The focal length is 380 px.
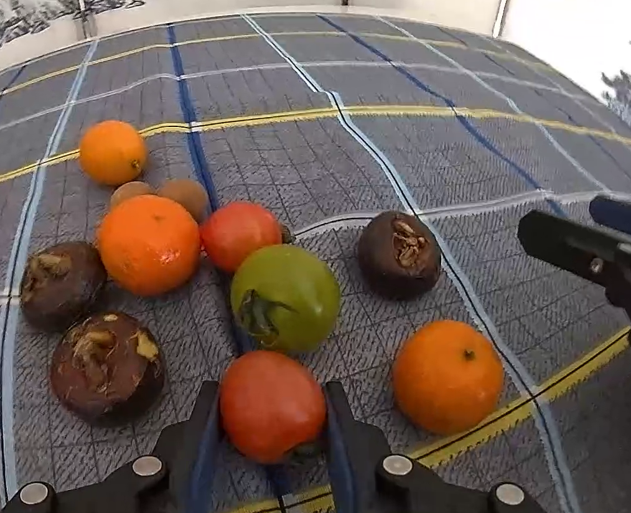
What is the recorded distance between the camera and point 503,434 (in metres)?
0.123

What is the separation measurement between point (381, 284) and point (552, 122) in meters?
0.329

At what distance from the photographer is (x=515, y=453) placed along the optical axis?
11.8cm

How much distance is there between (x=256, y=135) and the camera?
0.231 meters

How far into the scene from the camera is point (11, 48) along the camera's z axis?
1.410ft

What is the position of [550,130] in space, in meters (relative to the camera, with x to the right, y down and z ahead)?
(0.235, -0.129, 0.315)

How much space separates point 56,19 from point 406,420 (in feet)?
2.424

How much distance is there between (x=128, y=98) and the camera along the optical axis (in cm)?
26.5

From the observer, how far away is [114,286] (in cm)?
14.4

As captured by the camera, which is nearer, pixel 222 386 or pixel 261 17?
pixel 222 386

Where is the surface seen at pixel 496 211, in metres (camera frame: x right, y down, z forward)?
(0.107, -0.028, 0.208)

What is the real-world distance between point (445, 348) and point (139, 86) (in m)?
0.309

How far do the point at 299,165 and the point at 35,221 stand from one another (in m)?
0.151

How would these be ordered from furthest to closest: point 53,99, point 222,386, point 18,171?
1. point 53,99
2. point 18,171
3. point 222,386

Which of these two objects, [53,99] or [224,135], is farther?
[53,99]

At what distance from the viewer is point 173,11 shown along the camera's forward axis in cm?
55.0

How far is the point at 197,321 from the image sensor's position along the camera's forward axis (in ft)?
0.459

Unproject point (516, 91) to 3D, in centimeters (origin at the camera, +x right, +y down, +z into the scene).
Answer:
(23.7, -19.5, 37.4)

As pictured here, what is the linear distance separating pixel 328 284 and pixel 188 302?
0.190 feet

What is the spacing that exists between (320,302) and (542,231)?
0.089 metres

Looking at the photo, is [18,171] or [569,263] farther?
[18,171]

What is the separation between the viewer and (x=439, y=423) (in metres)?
0.109

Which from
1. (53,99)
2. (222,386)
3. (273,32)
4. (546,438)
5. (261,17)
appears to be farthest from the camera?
(261,17)
